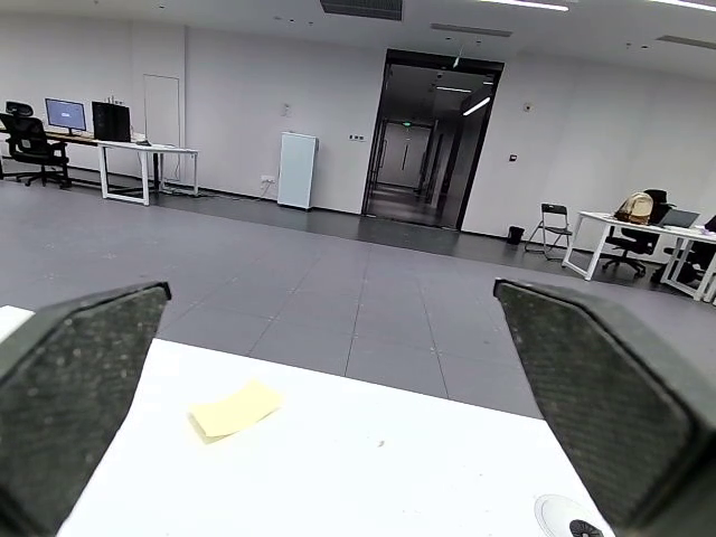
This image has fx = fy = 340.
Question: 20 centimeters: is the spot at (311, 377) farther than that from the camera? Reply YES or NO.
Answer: YES

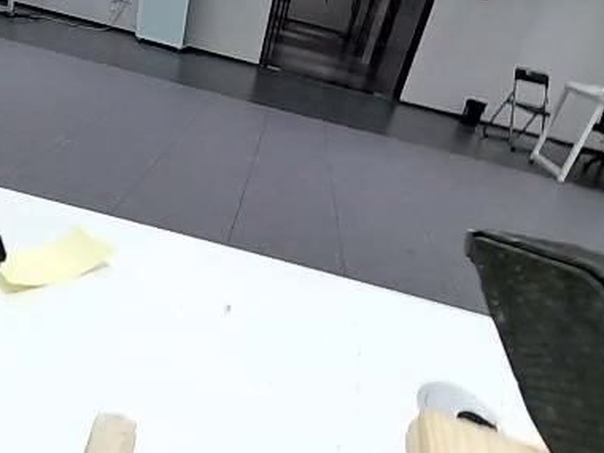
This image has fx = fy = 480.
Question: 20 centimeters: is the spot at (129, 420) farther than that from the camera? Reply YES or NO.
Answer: YES

